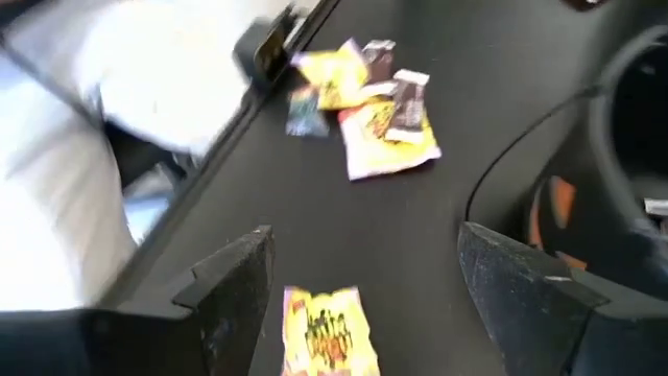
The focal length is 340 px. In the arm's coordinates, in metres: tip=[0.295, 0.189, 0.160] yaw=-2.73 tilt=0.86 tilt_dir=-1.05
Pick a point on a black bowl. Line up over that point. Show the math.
Black bowl: at (626, 157)
Where the gripper would land: (372, 313)
Error right in the image: about 0.198 m
Error up in the image: about 0.107 m
Image right, in the arm's axes = (cos(yaw), sin(yaw)) = (cos(-2.73), sin(-2.73)) = (-0.916, -0.400)
Image up, in the arm's axes = (-sin(yaw), cos(yaw)) = (0.400, -0.916)
Move = error right * image right + error up * image up = 0.198 * (-0.916, -0.400) + 0.107 * (0.400, -0.916) = (-0.139, -0.177) m
Target = tip + move = (0.295, 0.189) + (-0.139, -0.177) = (0.156, 0.012) m
Distance to move = sqrt((-0.139)^2 + (-0.177)^2) = 0.225 m
Lined up before moving (within 0.02 m)? 0.225 >= 0.02, so no
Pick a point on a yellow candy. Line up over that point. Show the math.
Yellow candy: at (325, 329)
Where the gripper would land: (372, 313)
Error right in the image: about -0.033 m
Error up in the image: about -0.012 m
Image right, in the arm's axes = (cos(yaw), sin(yaw)) = (cos(-2.73), sin(-2.73)) = (-0.916, -0.400)
Image up, in the arm's axes = (-sin(yaw), cos(yaw)) = (0.400, -0.916)
Move = error right * image right + error up * image up = -0.033 * (-0.916, -0.400) + (-0.012) * (0.400, -0.916) = (0.025, 0.024) m
Target = tip + move = (0.295, 0.189) + (0.025, 0.024) = (0.320, 0.213) m
Distance to move = sqrt(0.025^2 + 0.024^2) = 0.035 m
Lined up before moving (within 0.02 m)? 0.035 >= 0.02, so no
